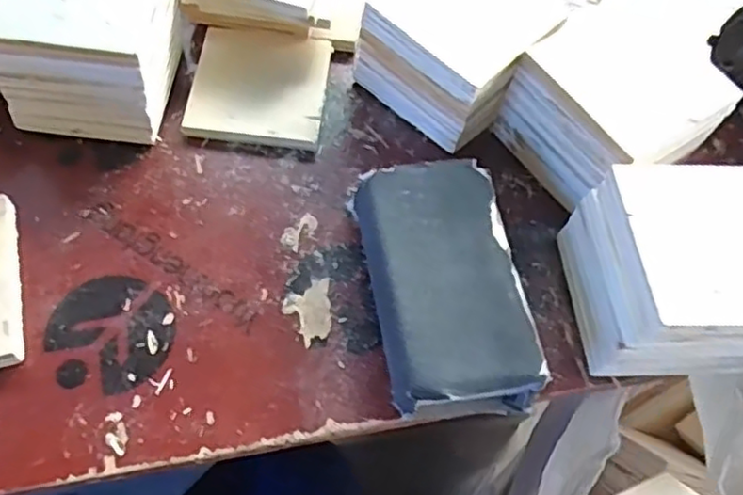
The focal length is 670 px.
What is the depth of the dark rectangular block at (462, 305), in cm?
37.2
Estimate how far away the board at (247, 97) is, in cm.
45.5
